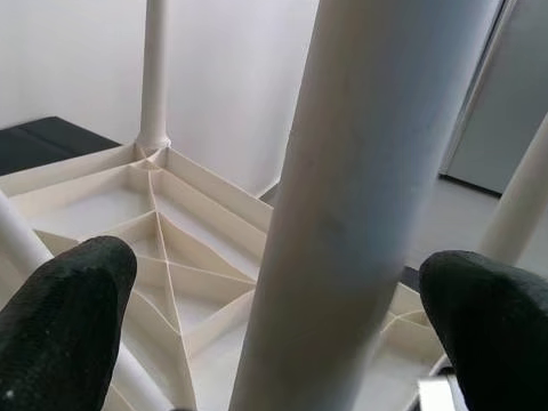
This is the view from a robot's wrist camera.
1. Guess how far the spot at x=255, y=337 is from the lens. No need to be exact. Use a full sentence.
From where the picture was taken, the spot at x=255, y=337 is about 10 cm away.
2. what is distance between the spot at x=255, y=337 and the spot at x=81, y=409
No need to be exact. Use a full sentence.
The straight-line distance between the spot at x=255, y=337 and the spot at x=81, y=409 is 4 cm.
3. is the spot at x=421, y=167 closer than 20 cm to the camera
Yep
